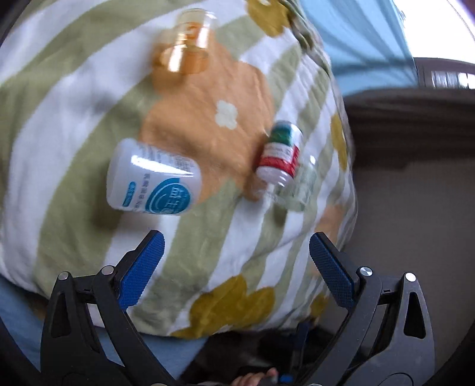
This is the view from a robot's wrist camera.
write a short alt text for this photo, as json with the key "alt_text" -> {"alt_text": "a gripper reaching over a camouflage-patterned surface with several small drink containers on it"}
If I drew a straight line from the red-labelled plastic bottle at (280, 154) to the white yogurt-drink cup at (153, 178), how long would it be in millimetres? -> The distance is about 192 millimetres.
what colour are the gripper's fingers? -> black
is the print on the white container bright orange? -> no, it's blue
